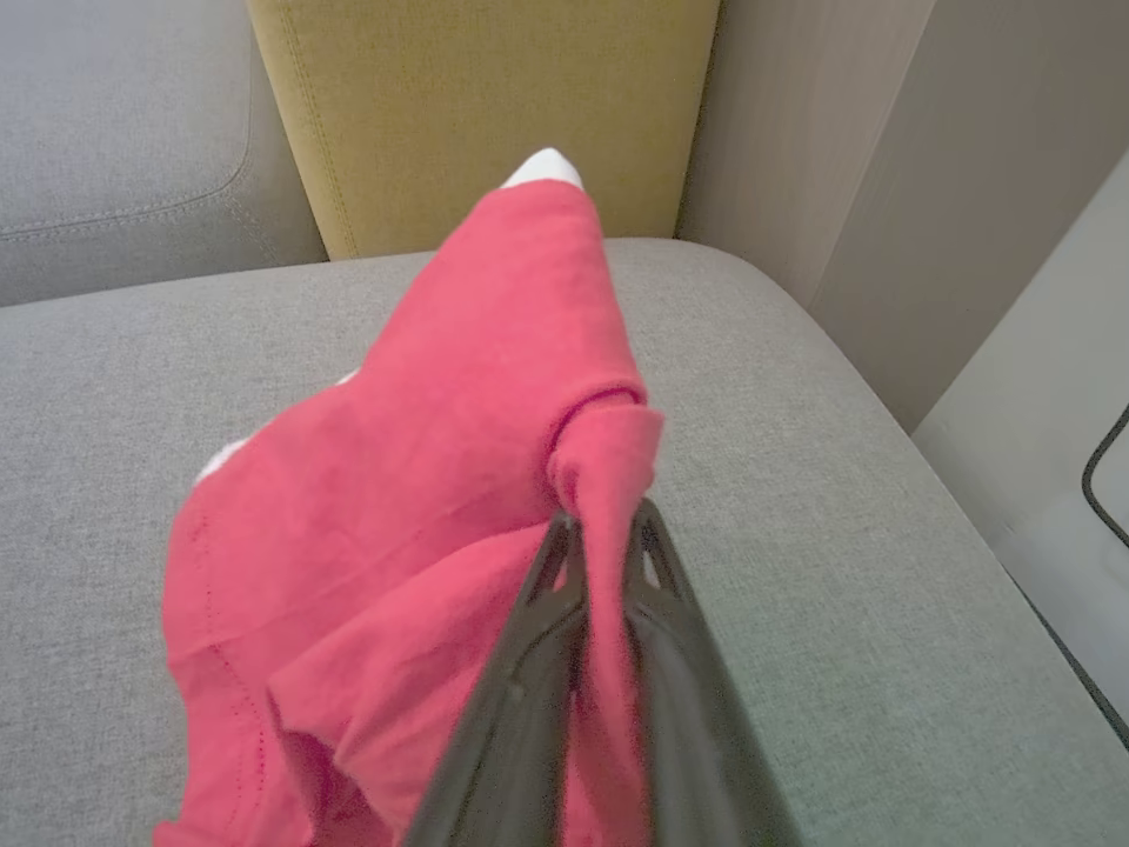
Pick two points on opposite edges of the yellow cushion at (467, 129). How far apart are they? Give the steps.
True span ≈ 29.9 cm
Endpoints: (286, 129), (693, 129)
Span in the image = 693 − 286 = 407 px
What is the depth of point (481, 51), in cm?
35.7
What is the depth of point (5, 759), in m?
0.163
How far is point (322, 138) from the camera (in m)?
0.386
